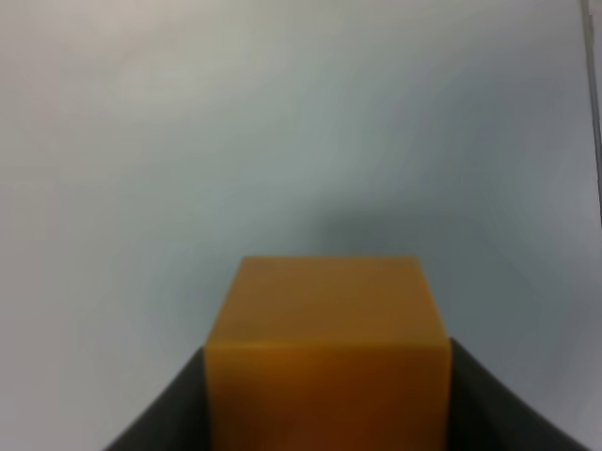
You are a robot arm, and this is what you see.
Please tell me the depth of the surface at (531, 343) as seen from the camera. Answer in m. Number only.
0.20
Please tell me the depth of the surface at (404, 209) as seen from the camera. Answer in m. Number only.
0.19
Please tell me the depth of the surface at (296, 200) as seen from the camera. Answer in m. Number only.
0.18
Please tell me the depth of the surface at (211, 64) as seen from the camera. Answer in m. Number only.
0.17
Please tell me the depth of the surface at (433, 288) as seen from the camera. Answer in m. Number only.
0.19
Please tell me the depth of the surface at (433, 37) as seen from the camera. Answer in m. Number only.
0.17
